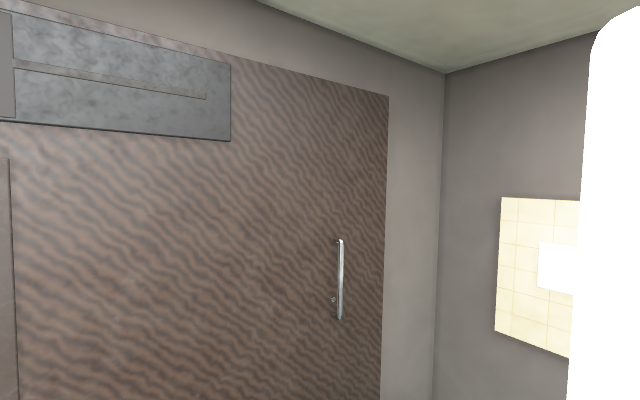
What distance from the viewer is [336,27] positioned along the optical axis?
159.0 centimetres

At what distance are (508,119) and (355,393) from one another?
186.7 cm

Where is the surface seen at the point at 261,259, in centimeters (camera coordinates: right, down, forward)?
(-26.0, 26.4, 138.8)

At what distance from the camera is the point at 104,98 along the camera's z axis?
1.007m

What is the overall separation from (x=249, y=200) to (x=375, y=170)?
0.783m

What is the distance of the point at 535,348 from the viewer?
182.2 centimetres

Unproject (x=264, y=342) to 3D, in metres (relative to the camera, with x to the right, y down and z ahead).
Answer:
(-0.252, 0.648, 1.423)

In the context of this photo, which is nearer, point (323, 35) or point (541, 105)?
point (323, 35)

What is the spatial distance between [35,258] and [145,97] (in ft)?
1.974

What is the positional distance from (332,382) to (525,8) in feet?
6.697

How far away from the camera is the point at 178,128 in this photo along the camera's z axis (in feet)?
3.753

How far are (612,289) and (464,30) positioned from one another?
1.710m

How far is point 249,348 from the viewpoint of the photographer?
54.31 inches

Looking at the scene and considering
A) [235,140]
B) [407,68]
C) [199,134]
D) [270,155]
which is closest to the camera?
[199,134]

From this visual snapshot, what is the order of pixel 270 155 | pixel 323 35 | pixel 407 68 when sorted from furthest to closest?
pixel 407 68, pixel 323 35, pixel 270 155

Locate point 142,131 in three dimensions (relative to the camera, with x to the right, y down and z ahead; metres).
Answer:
(-0.611, -0.236, 1.076)

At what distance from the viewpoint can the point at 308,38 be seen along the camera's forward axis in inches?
60.46

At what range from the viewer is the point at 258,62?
1325mm

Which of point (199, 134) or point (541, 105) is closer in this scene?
point (199, 134)

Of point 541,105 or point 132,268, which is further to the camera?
point 541,105

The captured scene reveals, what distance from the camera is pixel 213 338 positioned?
1.280m

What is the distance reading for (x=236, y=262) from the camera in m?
1.319

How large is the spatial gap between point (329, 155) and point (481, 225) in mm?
1186
